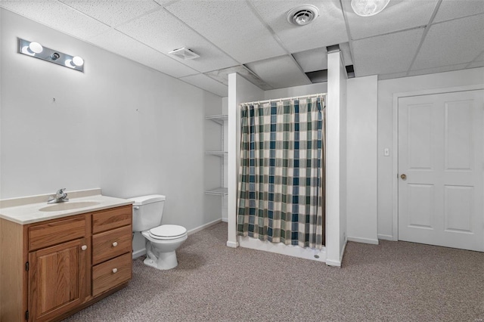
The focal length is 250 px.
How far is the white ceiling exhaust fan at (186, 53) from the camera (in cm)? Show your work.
Opposite edges: (168, 54), (198, 54)
Real size ~ 30.8 cm
Size in the image = 198 - 168 = 30 px
Distance = focal length * real size / size in the image = 250 * 30.8 / 30 = 256.7 cm
